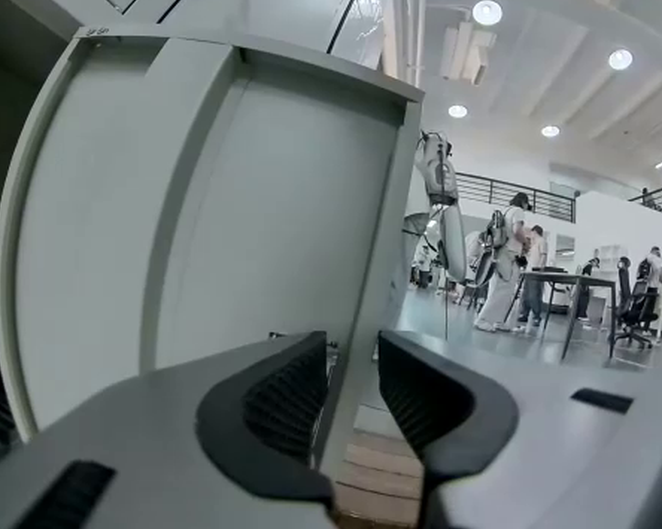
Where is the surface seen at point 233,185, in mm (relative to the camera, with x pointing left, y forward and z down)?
(59, 125, -46)

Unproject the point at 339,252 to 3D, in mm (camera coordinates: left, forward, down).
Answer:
(-4, 124, -6)

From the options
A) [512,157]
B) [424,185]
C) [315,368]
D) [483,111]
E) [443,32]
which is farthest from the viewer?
[512,157]

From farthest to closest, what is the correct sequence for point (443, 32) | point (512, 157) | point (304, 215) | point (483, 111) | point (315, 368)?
point (512, 157) > point (483, 111) > point (443, 32) > point (304, 215) > point (315, 368)

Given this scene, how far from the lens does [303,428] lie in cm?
9.4

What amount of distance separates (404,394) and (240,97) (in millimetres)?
193

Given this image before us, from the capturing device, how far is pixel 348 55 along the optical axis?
47.8cm

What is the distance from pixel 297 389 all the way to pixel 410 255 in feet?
3.735

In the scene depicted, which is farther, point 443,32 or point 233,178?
point 443,32

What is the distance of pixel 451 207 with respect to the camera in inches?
41.45

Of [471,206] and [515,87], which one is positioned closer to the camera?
[515,87]

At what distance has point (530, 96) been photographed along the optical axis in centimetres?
278.9

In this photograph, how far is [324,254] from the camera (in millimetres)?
125

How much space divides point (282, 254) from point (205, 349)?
80 mm

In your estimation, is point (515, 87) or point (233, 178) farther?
point (515, 87)

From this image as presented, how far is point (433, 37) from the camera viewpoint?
8.808ft

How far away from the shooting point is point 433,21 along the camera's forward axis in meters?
2.369

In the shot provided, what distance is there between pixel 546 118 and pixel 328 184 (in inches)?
251.75

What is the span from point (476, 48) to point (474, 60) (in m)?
0.253

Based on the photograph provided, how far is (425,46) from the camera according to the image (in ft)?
9.595

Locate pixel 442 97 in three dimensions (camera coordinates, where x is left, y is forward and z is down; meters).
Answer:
(-2.575, 3.954, -3.865)

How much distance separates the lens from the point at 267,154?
122 millimetres

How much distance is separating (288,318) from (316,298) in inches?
0.79
